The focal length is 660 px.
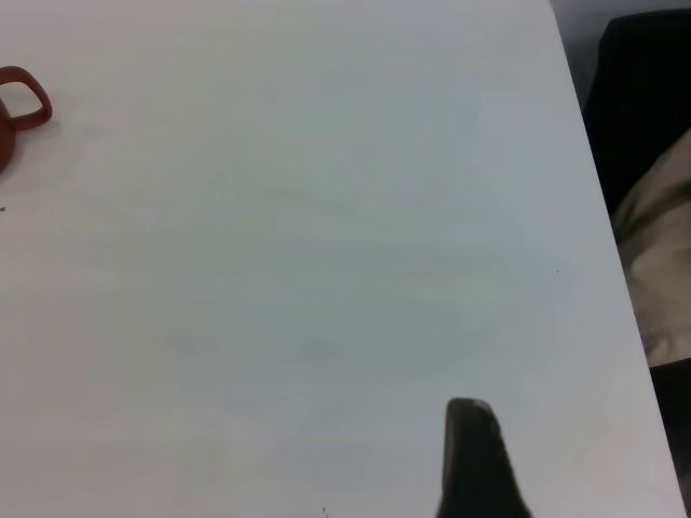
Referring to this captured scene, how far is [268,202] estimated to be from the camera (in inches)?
21.21

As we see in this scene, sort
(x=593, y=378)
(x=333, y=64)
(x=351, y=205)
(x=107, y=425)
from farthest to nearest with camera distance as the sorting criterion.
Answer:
1. (x=333, y=64)
2. (x=351, y=205)
3. (x=593, y=378)
4. (x=107, y=425)

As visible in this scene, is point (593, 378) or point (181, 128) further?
point (181, 128)

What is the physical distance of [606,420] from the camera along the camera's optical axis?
464mm

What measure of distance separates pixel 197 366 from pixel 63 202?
0.592 feet

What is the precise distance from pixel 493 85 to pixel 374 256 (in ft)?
0.75

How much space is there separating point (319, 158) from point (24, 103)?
0.835 ft

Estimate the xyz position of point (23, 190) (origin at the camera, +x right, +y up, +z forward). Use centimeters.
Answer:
(-25.2, 5.9, 52.8)

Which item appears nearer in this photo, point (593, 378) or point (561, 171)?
point (593, 378)

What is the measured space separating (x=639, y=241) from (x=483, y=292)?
306 millimetres

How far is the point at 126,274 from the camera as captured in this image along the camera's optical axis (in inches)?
19.47

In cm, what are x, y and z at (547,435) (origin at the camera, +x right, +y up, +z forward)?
(14.3, -11.8, 45.6)

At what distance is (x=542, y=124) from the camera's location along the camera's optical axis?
60.6 cm

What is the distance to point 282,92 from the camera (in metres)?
0.60

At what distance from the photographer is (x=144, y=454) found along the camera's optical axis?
0.43 meters

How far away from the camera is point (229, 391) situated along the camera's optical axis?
454mm

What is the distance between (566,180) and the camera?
57.4cm

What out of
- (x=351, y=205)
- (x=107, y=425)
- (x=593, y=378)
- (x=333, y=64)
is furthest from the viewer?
(x=333, y=64)

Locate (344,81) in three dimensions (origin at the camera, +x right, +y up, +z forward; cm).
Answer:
(0.5, 17.2, 61.5)

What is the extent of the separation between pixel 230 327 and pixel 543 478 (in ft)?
0.78

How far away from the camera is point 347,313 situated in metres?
0.49

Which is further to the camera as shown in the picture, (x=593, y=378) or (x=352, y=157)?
(x=352, y=157)

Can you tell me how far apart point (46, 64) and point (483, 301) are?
44.0cm
